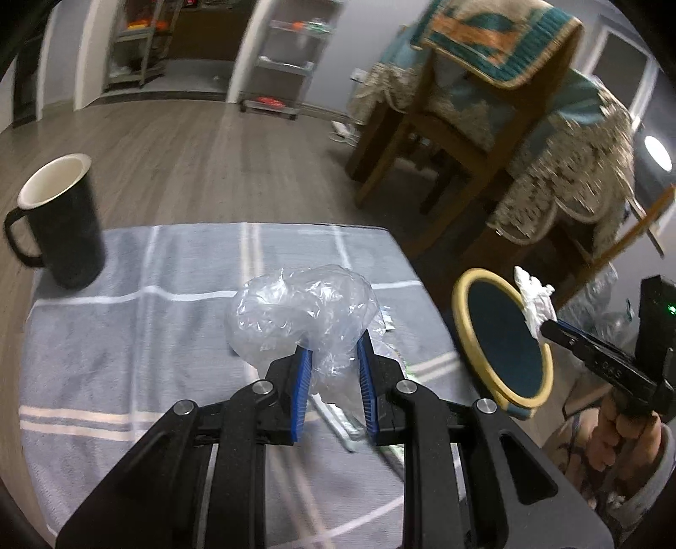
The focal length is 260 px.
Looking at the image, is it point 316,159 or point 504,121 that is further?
point 316,159

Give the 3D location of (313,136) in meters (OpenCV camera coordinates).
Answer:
(-0.116, -0.749, 1.242)

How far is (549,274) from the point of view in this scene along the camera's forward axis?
1226mm

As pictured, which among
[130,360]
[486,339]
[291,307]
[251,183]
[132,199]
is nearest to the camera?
[291,307]

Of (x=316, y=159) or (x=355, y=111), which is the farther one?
(x=316, y=159)

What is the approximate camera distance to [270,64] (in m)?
1.021

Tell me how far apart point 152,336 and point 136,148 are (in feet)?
3.169

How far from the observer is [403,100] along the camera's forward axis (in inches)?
28.70

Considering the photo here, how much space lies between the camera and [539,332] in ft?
0.629

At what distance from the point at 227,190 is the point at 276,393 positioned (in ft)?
2.546

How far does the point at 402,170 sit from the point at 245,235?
4.344 feet

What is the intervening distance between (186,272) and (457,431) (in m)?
0.271

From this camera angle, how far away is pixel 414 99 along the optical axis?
64.1 cm

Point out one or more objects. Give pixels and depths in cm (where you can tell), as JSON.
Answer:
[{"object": "black mug", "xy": [59, 220]}, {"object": "grey plaid cloth", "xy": [127, 338], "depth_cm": 17.6}, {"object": "bin", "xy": [503, 338], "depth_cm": 37.5}, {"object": "tissue", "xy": [535, 298], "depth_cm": 20.7}, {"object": "crumpled clear plastic bag", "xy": [296, 313]}]

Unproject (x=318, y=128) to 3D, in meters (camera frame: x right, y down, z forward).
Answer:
(-0.096, -0.875, 1.360)

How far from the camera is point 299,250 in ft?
1.080

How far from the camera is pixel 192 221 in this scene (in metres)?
0.593

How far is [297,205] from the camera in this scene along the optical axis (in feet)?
2.594
